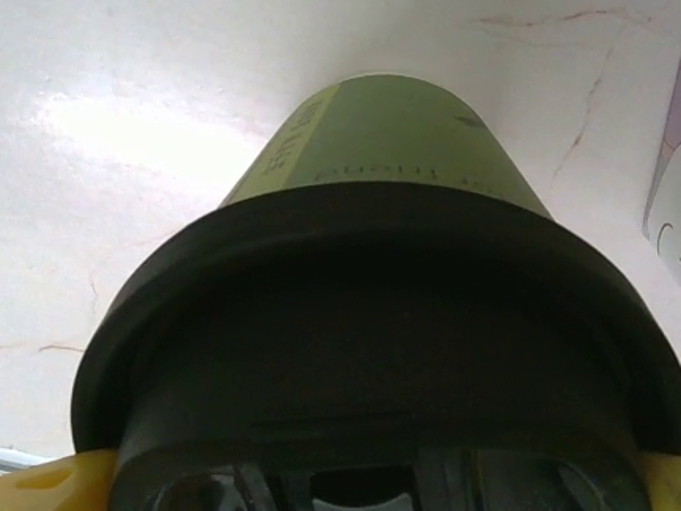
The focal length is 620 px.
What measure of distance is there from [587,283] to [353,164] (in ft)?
0.122

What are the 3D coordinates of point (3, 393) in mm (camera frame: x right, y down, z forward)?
(-132, 54, 247)

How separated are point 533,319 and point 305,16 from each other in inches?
4.67

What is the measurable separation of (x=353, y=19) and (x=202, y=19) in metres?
0.040

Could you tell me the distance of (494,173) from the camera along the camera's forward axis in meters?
0.096

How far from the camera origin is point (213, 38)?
16.7 cm

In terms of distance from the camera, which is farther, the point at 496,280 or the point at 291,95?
the point at 291,95

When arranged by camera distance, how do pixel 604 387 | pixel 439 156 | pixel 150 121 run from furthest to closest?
1. pixel 150 121
2. pixel 439 156
3. pixel 604 387

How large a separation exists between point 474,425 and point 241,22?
13.5 cm

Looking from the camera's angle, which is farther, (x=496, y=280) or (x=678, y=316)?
(x=678, y=316)

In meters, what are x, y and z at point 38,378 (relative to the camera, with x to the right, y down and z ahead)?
(-0.115, 0.047, 0.241)

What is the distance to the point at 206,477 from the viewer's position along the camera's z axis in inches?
2.86

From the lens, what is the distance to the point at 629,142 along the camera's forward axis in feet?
0.561

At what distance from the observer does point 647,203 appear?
180 millimetres

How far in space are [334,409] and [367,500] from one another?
16mm

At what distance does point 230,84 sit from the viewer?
17.3 centimetres

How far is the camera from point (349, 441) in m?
0.062

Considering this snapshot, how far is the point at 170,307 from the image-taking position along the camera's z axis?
79mm

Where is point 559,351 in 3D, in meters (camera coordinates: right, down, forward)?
(0.025, 0.011, 0.070)

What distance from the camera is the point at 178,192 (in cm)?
19.3

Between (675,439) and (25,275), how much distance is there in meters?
0.203

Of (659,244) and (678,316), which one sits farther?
(678,316)

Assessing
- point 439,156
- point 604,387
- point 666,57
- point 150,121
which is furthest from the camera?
point 150,121
